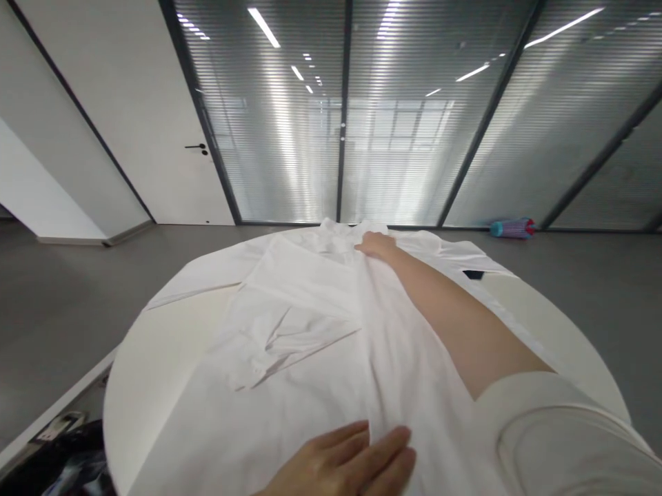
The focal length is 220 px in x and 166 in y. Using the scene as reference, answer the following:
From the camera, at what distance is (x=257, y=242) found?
0.624 metres

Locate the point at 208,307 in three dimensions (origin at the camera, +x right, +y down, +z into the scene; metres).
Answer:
(-0.234, 0.151, 0.415)

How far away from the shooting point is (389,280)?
16.93 inches

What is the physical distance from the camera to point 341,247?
23.85 inches

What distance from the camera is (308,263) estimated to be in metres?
0.528

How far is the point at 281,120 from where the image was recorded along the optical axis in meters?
3.247

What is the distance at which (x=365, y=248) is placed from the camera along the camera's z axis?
52.6cm

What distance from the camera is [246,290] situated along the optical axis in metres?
0.451

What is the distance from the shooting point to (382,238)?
0.508m

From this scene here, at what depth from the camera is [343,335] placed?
349 millimetres

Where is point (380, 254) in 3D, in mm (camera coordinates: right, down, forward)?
(108, 18, 470)

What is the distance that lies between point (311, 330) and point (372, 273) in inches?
7.39

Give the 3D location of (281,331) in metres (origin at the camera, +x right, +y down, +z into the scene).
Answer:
(-0.080, 0.182, 0.357)
